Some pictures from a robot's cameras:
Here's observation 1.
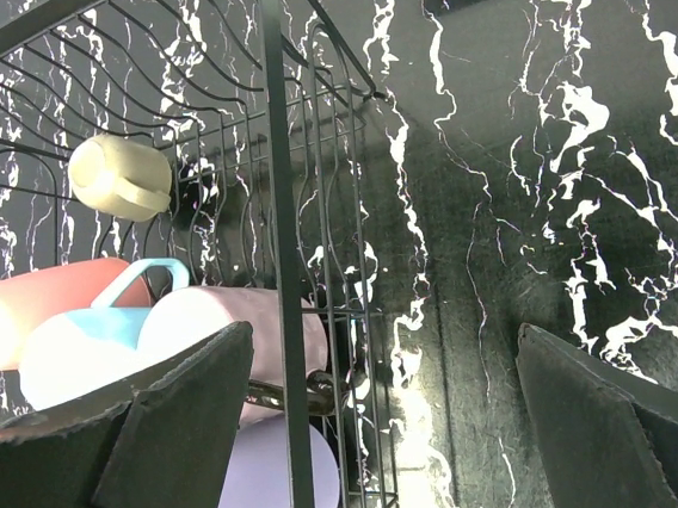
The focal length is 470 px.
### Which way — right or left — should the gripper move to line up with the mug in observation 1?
left

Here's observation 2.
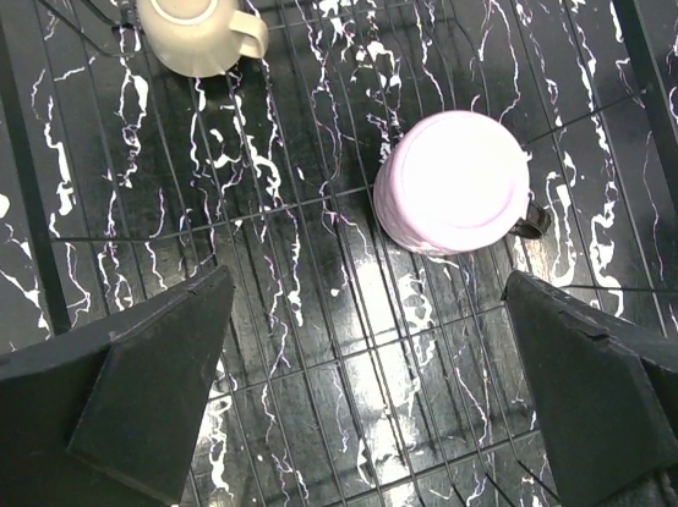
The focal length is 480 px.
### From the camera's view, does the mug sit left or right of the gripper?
left

